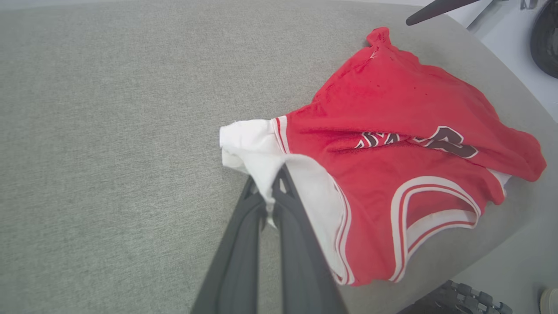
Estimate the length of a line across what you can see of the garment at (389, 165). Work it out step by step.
Real span ≈ 22.2 cm
Endpoints: (328, 79), (437, 232)
Apparent span = √((437 − 328)² + (232 − 79)²) = 188 px
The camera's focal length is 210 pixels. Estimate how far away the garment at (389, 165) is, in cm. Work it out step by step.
Distance = focal length × real span ÷ apparent span = 210 × 22.2 ÷ 188 = 24.8 cm
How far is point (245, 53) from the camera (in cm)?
29.2
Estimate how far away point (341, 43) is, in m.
0.345
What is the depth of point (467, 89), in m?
0.326
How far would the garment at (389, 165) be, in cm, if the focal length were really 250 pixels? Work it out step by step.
Distance = focal length × real span ÷ apparent span = 250 × 22.2 ÷ 188 = 29.5 cm
